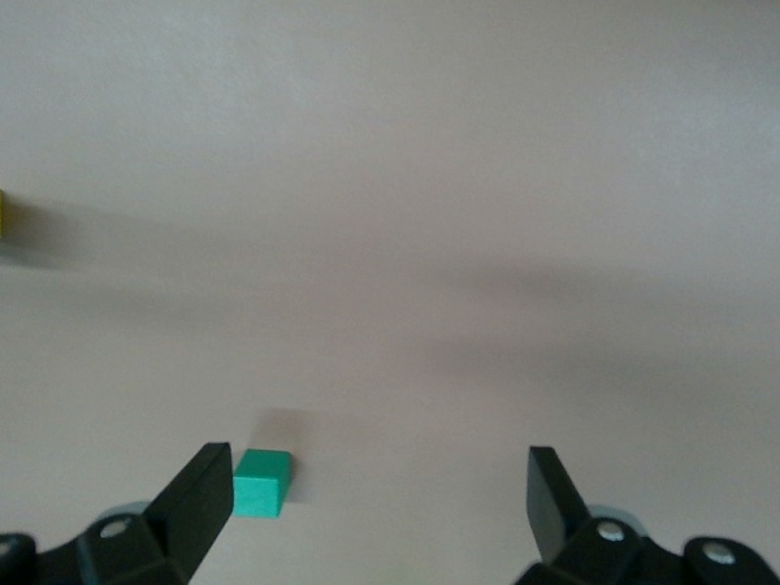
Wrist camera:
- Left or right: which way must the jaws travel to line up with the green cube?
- It's left for the green cube.
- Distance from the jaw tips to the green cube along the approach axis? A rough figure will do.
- Close to 33 centimetres.
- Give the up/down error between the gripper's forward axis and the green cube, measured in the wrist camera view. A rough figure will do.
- It's 19 centimetres down.
